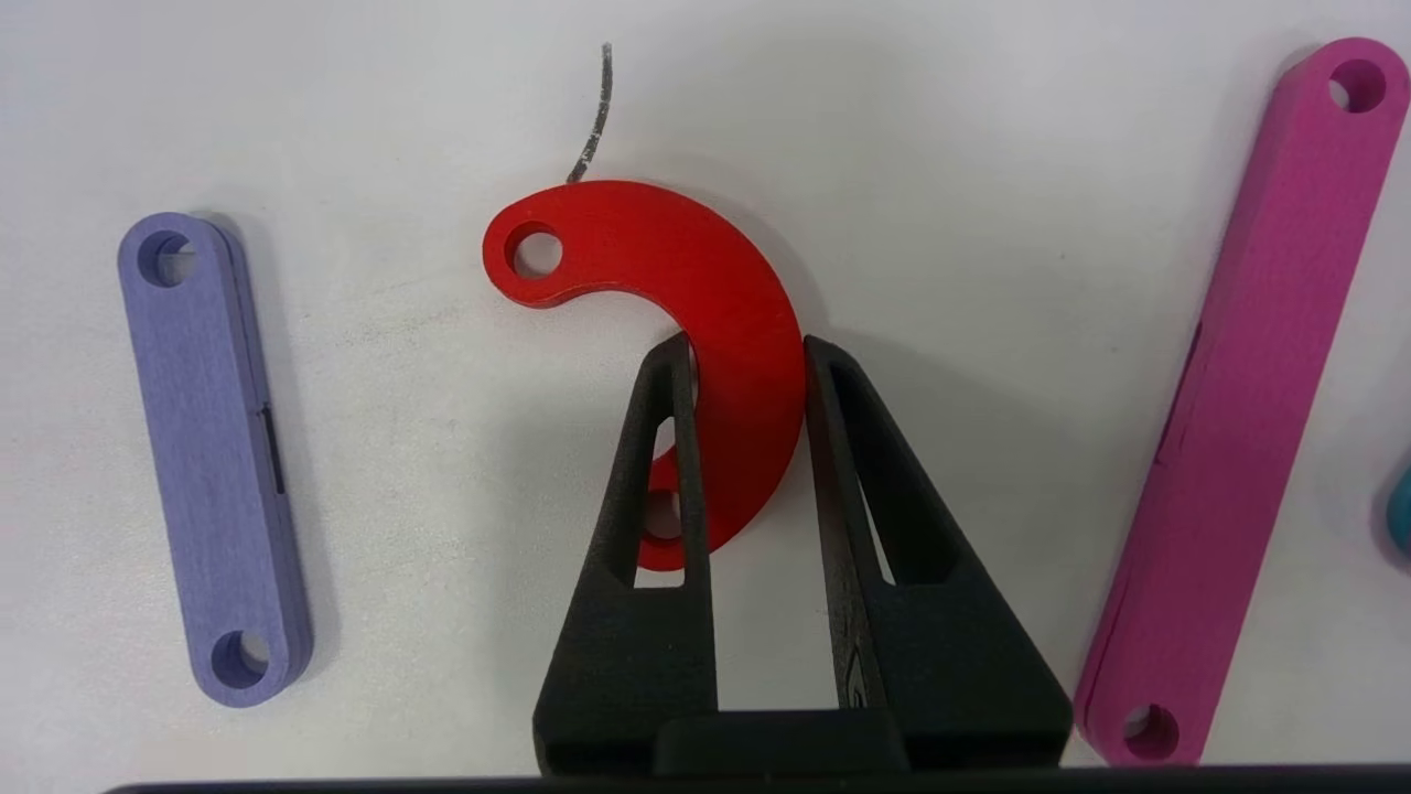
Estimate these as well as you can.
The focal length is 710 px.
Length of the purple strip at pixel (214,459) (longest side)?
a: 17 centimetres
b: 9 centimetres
b
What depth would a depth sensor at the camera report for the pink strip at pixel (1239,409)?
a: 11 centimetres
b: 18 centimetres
a
